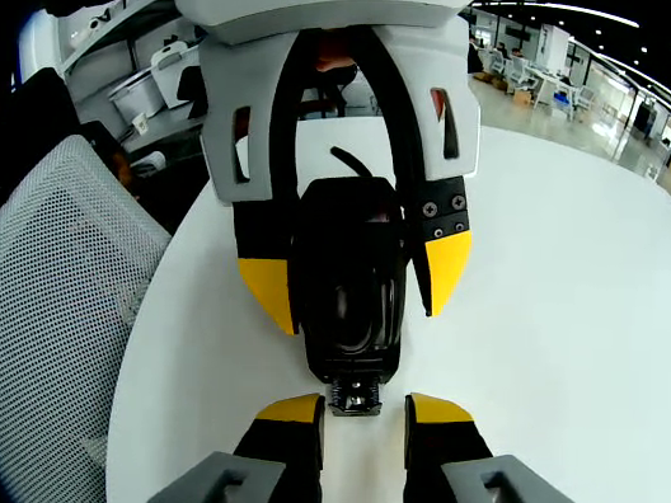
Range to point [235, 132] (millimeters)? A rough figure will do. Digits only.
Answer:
90
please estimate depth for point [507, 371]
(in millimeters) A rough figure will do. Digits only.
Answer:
124
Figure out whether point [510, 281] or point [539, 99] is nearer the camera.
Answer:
point [510, 281]
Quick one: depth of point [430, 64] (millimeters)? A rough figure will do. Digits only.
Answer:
71
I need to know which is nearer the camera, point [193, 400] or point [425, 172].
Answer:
point [425, 172]
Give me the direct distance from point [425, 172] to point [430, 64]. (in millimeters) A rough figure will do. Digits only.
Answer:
41
